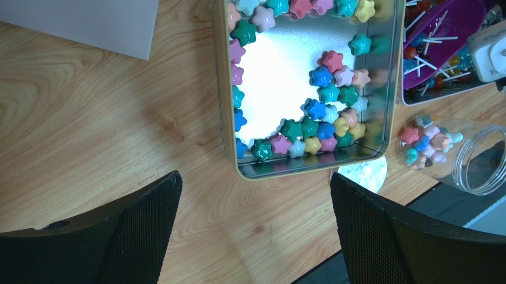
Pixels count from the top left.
<question>Where is the purple scoop at x=463, y=28 left-right relative to the gripper fingers, and how far (centimetres)? Say it as you would aloud.</question>
<answer>Twenty-five centimetres to the right.</answer>
<question>How far ahead of the fingertips, along the approach axis, is the purple scoop at x=463, y=28 (centimetres)? Say it as you would aloud.</question>
<answer>Twenty-three centimetres.</answer>
